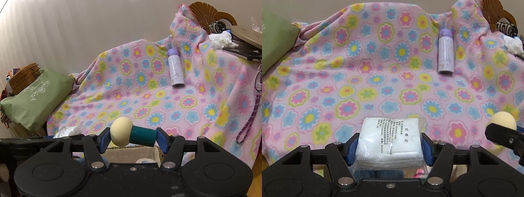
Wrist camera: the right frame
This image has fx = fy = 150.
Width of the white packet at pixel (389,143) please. The span of the white packet at pixel (389,143) from edge to edge is 53 mm.
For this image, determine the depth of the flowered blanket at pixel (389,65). The depth of the flowered blanket at pixel (389,65) is 578 mm.
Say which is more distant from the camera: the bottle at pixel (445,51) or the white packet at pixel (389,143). Ranking the bottle at pixel (445,51) and the white packet at pixel (389,143) by depth, the farther comes out as the bottle.
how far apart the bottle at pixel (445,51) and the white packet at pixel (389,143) The distance from the bottle at pixel (445,51) to the white packet at pixel (389,143) is 520 mm.
